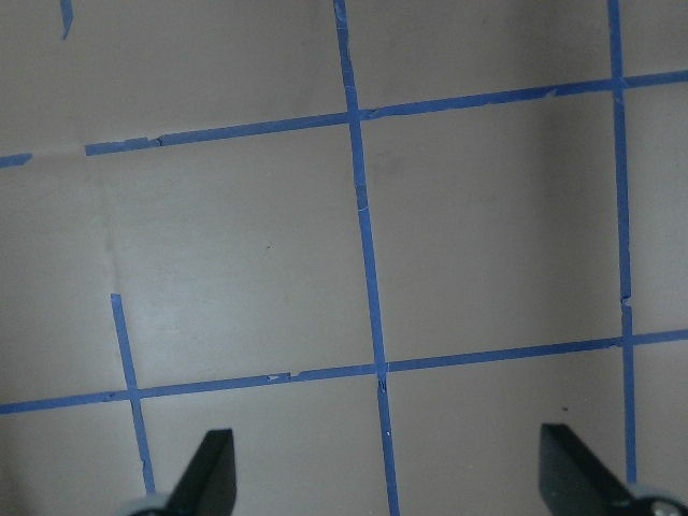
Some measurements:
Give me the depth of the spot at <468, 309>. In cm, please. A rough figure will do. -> About 48 centimeters
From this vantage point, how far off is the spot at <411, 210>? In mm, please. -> About 466 millimeters
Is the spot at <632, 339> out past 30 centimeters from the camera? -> Yes
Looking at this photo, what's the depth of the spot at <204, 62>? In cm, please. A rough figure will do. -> About 45 centimeters
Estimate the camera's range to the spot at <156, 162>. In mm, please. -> About 463 millimeters
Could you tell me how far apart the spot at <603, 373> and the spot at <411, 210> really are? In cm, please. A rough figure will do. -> About 25 centimeters
